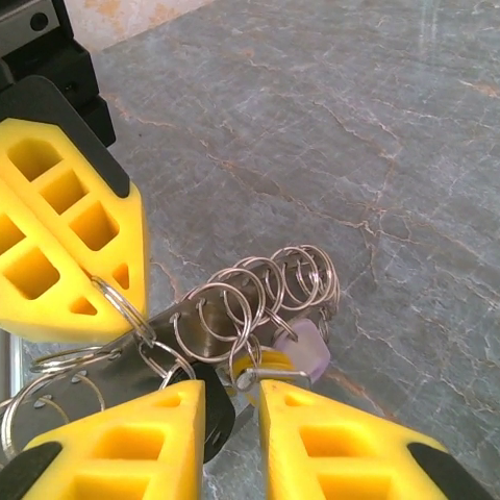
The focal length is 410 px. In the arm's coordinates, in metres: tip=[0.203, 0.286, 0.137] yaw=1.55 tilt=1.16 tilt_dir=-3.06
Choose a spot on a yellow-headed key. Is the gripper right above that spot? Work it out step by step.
Yellow-headed key: pixel (276, 363)
Spot straight below the gripper: (298, 489)
Error right in the image ~ 0.006 m (measured parallel to the ground, though from here the point appears left of the landing spot)
Error up in the image ~ 0.023 m
Image right, in the arm's axes = (cos(yaw), sin(yaw)) = (cos(1.55), sin(1.55)) = (0.021, 1.000)
Image up, in the arm's axes = (-sin(yaw), cos(yaw)) = (-1.000, 0.021)
Move = error right * image right + error up * image up = 0.006 * (0.021, 1.000) + 0.023 * (-1.000, 0.021) = (-0.023, 0.006) m
Target = tip + move = (0.203, 0.286) + (-0.023, 0.006) = (0.180, 0.292) m
Distance to move = sqrt((-0.023)**2 + 0.006**2) = 0.024 m
Lined up (within 0.02 m)? 0.024 >= 0.02, so no
